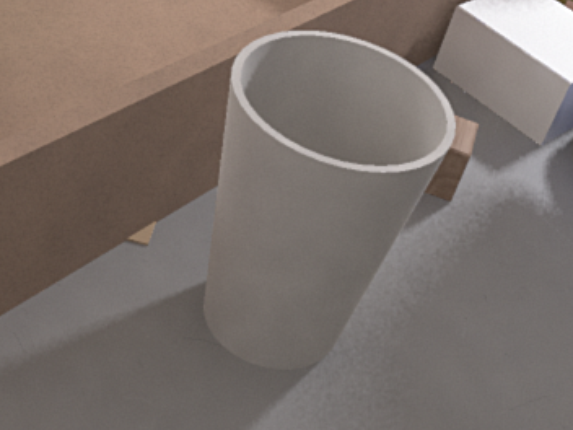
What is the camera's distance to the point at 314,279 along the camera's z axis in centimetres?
37.6

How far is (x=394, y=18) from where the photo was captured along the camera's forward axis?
538 millimetres

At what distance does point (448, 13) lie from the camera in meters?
0.595

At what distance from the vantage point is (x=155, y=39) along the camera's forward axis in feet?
1.820

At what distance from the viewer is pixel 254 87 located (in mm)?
388

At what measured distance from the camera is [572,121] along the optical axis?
0.585 metres

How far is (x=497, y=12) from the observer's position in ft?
1.911

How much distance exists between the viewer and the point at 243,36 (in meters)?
0.441

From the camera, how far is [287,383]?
41.1 cm
